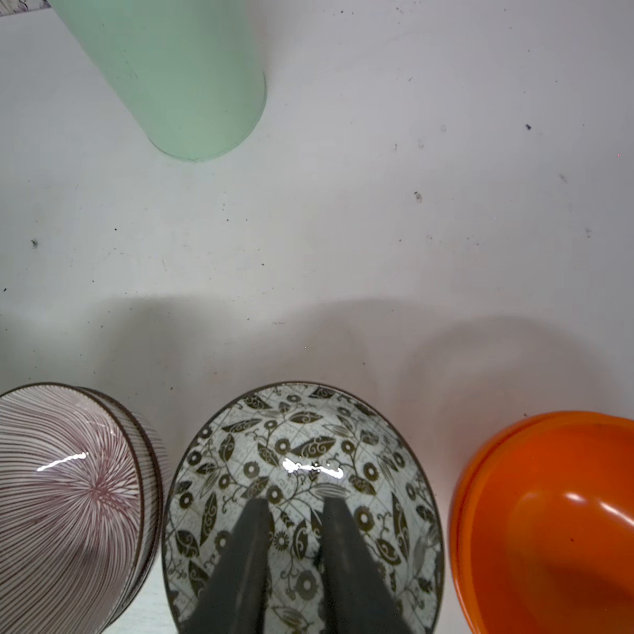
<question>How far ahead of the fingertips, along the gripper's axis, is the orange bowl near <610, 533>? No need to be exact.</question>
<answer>About 5 centimeters, forward only.</answer>
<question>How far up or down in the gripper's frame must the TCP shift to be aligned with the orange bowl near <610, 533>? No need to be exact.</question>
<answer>The gripper's vertical error to the orange bowl near <610, 533>, expressed in its own frame, is 7 centimeters down.</answer>
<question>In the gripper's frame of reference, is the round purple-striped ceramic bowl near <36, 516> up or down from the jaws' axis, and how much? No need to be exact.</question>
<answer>In the tool frame, the vertical correction needed to align with the round purple-striped ceramic bowl near <36, 516> is 9 centimeters down.</answer>
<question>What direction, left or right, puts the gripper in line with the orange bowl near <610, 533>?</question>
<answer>Right, judging by the image.</answer>
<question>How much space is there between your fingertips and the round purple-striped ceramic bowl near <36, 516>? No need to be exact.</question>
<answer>The fingertips are 18 centimeters from the round purple-striped ceramic bowl near <36, 516>.</answer>
